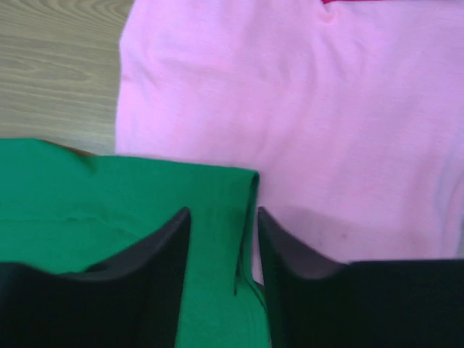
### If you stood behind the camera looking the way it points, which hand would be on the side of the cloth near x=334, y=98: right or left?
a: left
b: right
b

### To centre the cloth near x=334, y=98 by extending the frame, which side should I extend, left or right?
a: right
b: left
a

